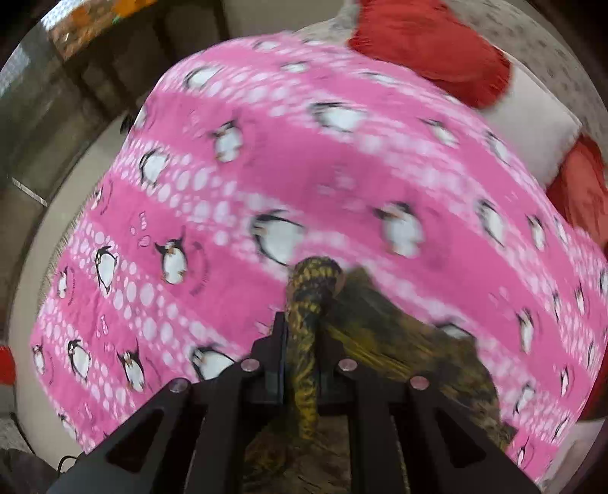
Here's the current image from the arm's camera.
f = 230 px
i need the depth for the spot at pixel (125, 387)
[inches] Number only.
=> 7.5
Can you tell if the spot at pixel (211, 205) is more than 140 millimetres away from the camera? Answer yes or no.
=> Yes.
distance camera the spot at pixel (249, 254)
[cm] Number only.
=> 21.6
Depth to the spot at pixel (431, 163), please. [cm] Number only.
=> 18.8
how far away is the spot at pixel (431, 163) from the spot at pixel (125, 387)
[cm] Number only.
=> 41.5
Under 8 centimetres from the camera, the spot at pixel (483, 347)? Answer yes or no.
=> No.
